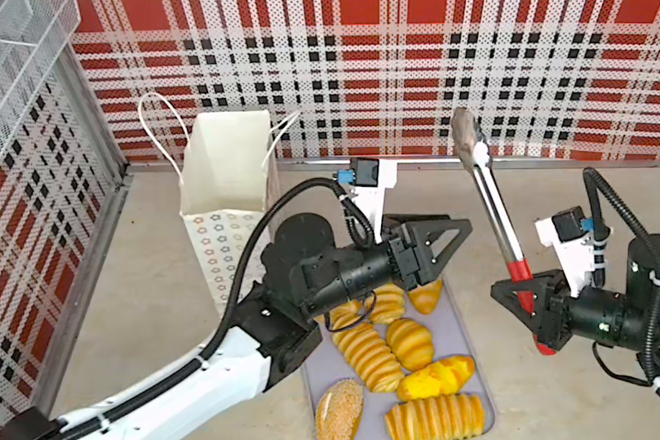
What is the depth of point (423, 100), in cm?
118.7
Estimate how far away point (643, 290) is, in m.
0.580
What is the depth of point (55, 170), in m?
1.057
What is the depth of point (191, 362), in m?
0.530
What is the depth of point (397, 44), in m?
1.075
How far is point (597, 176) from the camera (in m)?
0.544
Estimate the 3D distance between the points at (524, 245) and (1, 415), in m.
0.808
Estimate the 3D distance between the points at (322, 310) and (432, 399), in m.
0.325
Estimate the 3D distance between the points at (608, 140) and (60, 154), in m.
1.067
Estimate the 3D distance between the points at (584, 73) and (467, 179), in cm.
56.2
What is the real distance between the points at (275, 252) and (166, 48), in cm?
66.7
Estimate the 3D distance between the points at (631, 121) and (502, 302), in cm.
68.0
